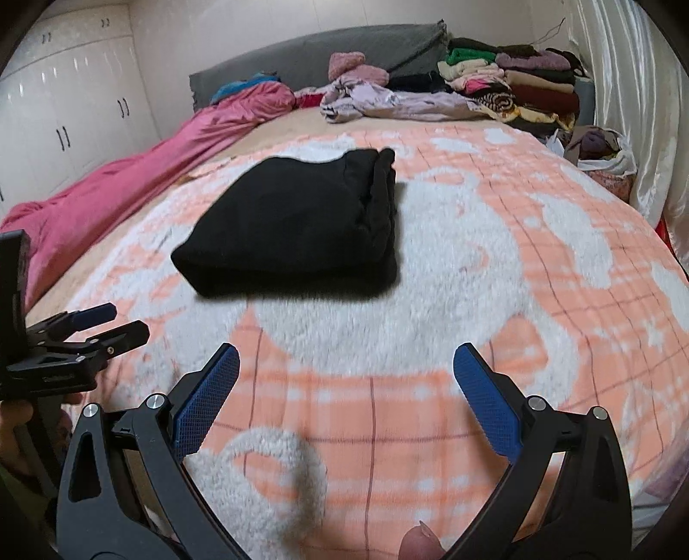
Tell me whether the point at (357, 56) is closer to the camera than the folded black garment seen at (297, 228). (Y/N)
N
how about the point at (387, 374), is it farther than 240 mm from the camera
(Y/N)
N
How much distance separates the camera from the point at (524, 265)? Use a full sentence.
The photo places the point at (524, 265) at a depth of 187 mm.
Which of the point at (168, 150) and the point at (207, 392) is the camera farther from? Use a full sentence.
Of the point at (168, 150) and the point at (207, 392), the one with the larger depth is the point at (168, 150).
